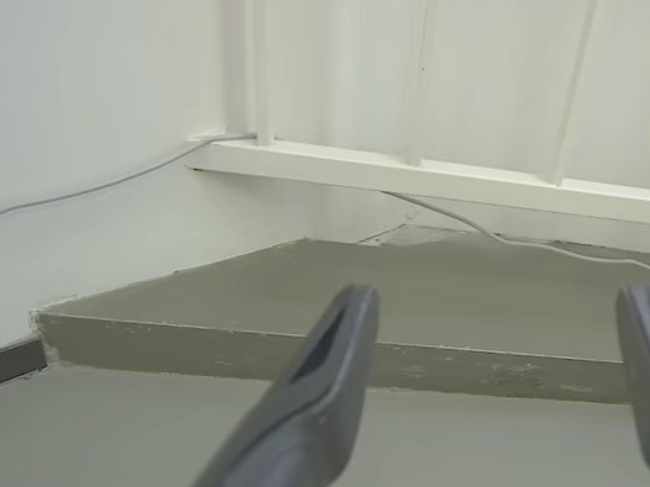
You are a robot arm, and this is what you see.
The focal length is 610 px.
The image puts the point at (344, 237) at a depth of 101.0 cm.
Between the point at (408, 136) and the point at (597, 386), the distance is 41.6 cm.
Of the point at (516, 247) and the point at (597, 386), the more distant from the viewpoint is the point at (516, 247).
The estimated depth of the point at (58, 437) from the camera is 72.8 cm.
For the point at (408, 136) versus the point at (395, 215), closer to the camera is the point at (408, 136).
